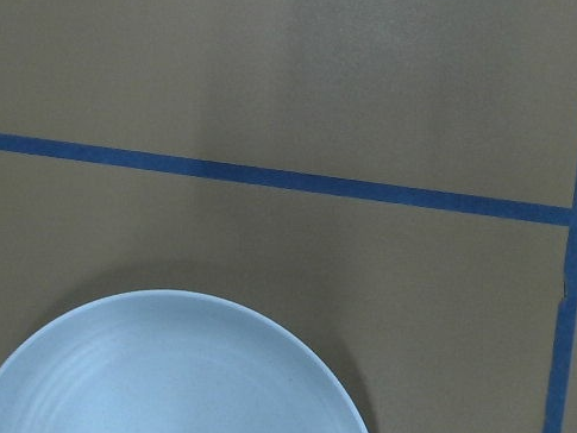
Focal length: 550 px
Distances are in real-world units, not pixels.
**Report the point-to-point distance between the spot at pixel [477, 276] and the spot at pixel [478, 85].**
~10.6 cm

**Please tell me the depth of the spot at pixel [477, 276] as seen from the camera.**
~30.3 cm

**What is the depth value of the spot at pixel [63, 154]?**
~32.1 cm

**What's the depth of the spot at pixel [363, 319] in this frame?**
~30.7 cm

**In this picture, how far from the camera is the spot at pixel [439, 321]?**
~30.4 cm

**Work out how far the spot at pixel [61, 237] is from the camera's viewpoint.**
~32.0 cm

